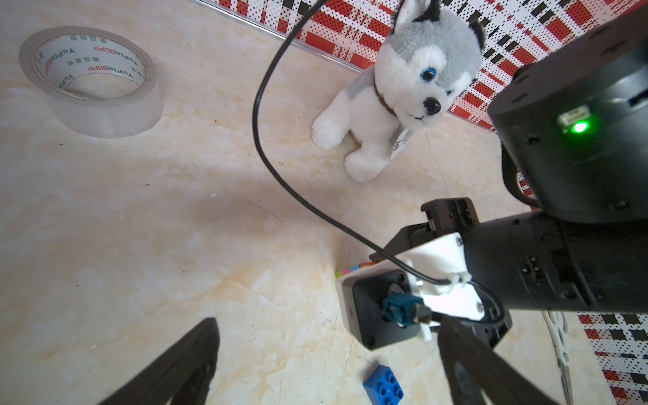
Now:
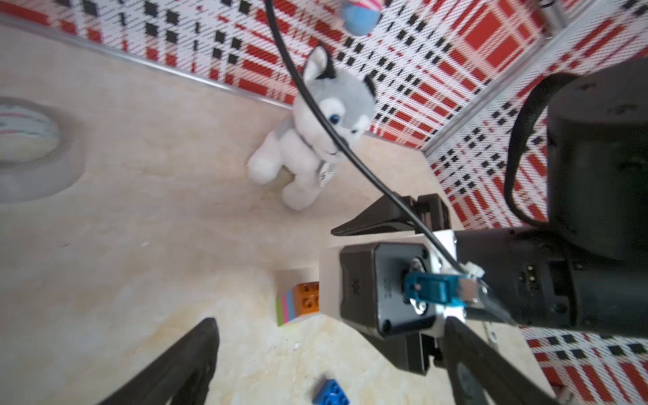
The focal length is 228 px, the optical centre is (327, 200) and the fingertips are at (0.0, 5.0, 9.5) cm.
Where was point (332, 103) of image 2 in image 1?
[431, 52]
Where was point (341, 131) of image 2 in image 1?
[434, 90]
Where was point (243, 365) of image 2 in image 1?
[298, 332]
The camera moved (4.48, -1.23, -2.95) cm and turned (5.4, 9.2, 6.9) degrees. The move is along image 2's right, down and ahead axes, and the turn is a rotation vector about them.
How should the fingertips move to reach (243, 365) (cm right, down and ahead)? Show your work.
In image 1: (298, 332)
Lens distortion: small
Without the rotation = (298, 332) rotated by (-5.4, -9.2, -6.9) degrees = (276, 372)
Disparity in x = 276 - 243 = 33 px
Pixels from centre = 276 - 327 = -51 px
Depth = (focal length * move right - pixels from centre * move ahead) / disparity = (228 * 4.48 - (-51) * (-2.95)) / 33 = (1021.44 - 150.45) / 33 = 870.99 / 33 = 26.4 cm
Right of the camera: about -9.8 cm
Down from the camera: about 18.0 cm
From the fingertips = (right, down, depth) - fingertips = (-9.8, 18.0, 26.4) - (0.0, 5.0, 9.5) = (-9.8, 13.0, 16.9) cm
Between the fingers? no
